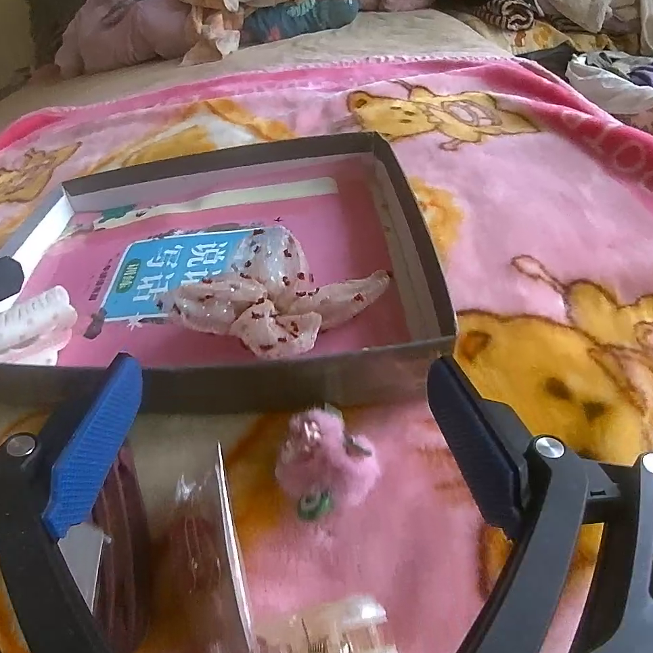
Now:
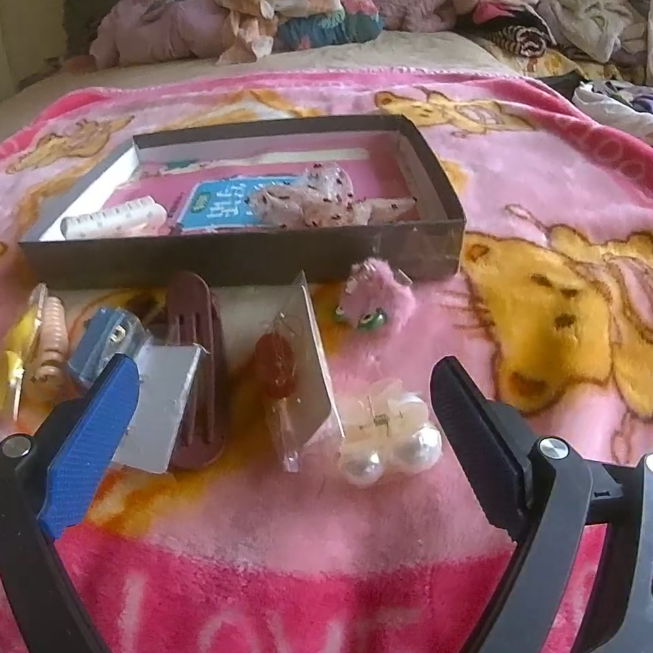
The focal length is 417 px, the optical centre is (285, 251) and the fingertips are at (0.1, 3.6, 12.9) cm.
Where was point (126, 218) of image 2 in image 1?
[28, 324]
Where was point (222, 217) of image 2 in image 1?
[148, 301]
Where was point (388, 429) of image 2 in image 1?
out of view
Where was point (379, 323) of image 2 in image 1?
[325, 510]
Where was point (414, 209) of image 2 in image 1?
[389, 292]
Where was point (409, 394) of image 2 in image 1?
[362, 602]
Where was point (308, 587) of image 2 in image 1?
out of view
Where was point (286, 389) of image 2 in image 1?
[204, 588]
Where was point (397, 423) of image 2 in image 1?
out of view
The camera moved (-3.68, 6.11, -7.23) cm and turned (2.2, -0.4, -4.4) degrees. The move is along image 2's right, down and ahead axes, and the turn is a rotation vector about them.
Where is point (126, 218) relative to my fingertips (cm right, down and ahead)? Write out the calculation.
Match in image 1: (28, 324)
Lens distortion: too large to triangulate
Estimated depth ≈ 27.5 cm
Right of the camera ≈ -11.1 cm
Down from the camera ≈ -2.3 cm
From the fingertips = (right, down, depth) − fingertips = (-11.1, -2.3, 27.5) − (0.1, 3.6, 12.9) = (-11.2, -5.9, 14.6) cm
Between the fingers? no
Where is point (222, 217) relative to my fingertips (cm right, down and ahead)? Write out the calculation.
Match in image 1: (148, 301)
Lens distortion: small
Without the rotation = (148, 301) rotated by (-2.2, 0.4, 4.4) degrees = (147, 307)
Parallax in y = 307 − 217 = 90 px
Pixels from centre = 307 − 251 = 56 px
Depth = (focal length × move down − pixels from centre × move ahead) ÷ parallax = (417 × 6.11 − 56 × (-7.23)) ÷ 90 = (2547.87 − (-404.88)) ÷ 90 = 2952.75 ÷ 90 = 32.8 cm
Right of the camera = (x − centre x) × depth ÷ focal length = (222 − 285) × 32.8 ÷ 417 = -5.0 cm
Down from the camera = (y − centre y) × depth ÷ focal length = (217 − 251) × 32.8 ÷ 417 = -2.7 cm
From the fingertips = (right, down, depth) − fingertips = (-5.0, -2.7, 32.8) − (0.1, 3.6, 12.9) = (-5.1, -6.3, 19.9) cm
Between the fingers? no
